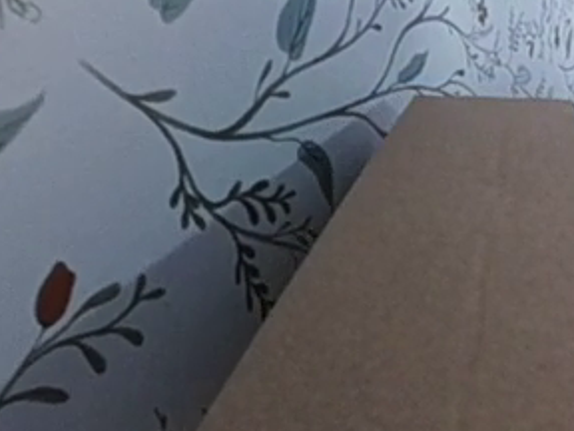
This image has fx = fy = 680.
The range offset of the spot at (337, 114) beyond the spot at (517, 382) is 12.1 cm.
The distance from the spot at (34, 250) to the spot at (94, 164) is 1.9 cm.
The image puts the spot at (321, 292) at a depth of 9.7 cm.
